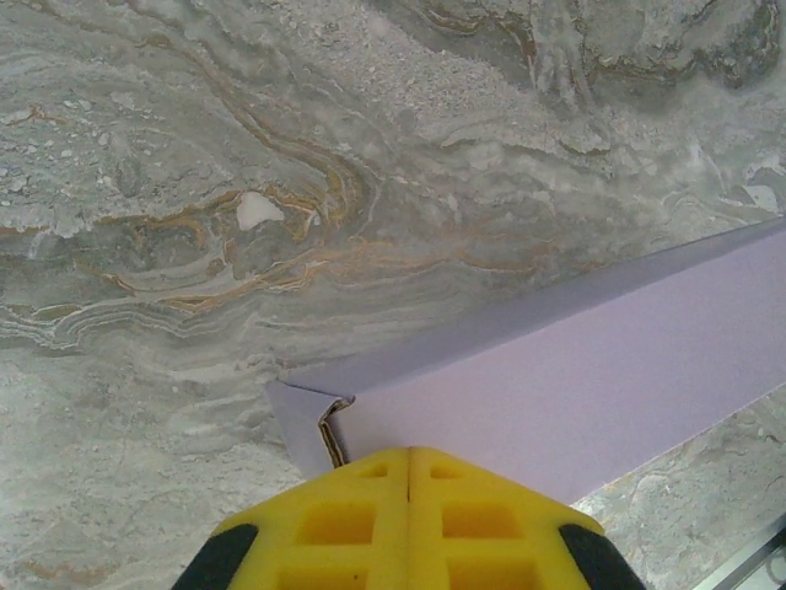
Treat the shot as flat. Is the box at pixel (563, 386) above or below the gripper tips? above
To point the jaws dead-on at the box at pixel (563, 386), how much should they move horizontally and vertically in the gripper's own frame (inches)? right 1.5, up 0.1
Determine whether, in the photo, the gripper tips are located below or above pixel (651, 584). above
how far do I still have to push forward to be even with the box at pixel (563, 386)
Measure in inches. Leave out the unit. 1.1
